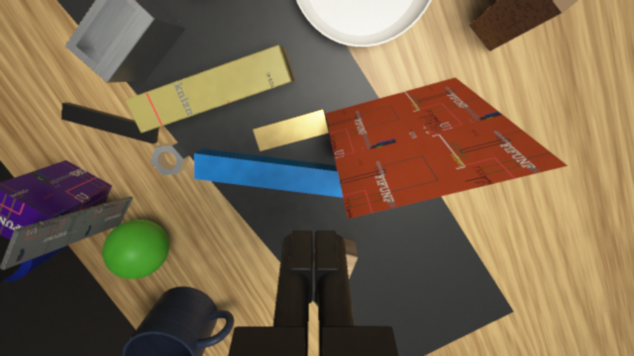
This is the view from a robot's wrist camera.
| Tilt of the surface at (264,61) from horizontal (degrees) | 0 |
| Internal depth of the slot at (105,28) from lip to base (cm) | 2.2 |
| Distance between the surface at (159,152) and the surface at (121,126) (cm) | 5.1 |
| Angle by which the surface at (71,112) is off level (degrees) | 1 |
